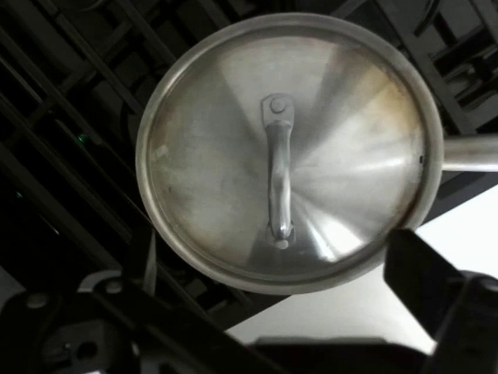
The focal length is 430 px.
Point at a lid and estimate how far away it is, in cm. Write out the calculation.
Location: (288, 156)
Edge pixels: (181, 255), (395, 49)
Size in pixels = √((395 - 181)² + (255 - 49)²) = 297 px
True size ≈ 17.9 cm
Depth = focal length · true size / size in pixels = 430 · 17.9 / 297 = 25.9 cm
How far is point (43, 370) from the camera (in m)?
0.091
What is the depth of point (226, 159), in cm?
28.1
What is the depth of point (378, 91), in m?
0.254
